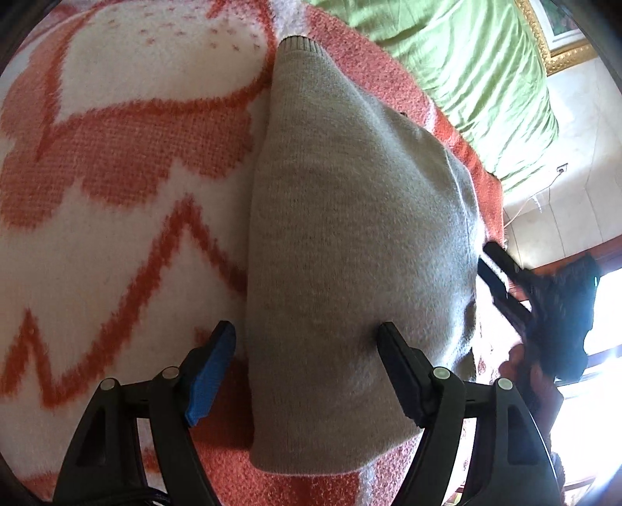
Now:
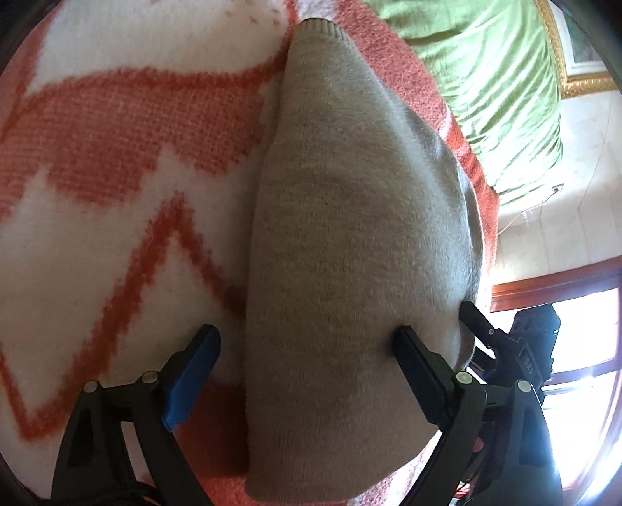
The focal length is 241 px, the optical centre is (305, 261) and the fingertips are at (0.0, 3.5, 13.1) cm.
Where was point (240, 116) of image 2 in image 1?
[232, 131]
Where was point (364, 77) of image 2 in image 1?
[338, 82]
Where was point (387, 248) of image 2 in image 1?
[361, 223]
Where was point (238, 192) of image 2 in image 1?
[236, 191]
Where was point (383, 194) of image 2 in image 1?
[355, 178]
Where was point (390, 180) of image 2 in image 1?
[363, 166]
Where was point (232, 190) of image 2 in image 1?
[231, 190]
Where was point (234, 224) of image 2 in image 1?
[234, 216]
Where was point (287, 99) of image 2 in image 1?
[272, 112]
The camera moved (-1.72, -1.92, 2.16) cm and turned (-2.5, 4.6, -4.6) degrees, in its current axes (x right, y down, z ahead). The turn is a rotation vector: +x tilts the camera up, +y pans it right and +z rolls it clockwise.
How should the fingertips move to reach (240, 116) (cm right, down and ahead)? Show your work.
In image 1: (232, 131)
Lens distortion: too large to triangulate
Depth by eye ≈ 11.2 cm
Right of the camera ≈ -3.6 cm
Down from the camera ≈ -8.0 cm
Offset = (right, down, depth) - fingertips = (-3.6, -8.0, 11.2) - (0.0, 3.5, 13.1) = (-3.6, -11.5, -1.9) cm
If I closed now, would that point be between the fingertips? no
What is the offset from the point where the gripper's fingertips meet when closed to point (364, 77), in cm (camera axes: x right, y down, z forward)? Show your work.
In image 1: (338, 82)
Lens distortion: too large to triangulate
Depth by eye ≈ 11.9 cm
Right of the camera ≈ 3.8 cm
Down from the camera ≈ -11.9 cm
Offset = (right, down, depth) - fingertips = (3.8, -11.9, 11.9) - (0.0, 3.5, 13.1) = (3.8, -15.4, -1.2) cm
If I closed now, would that point be between the fingertips? no
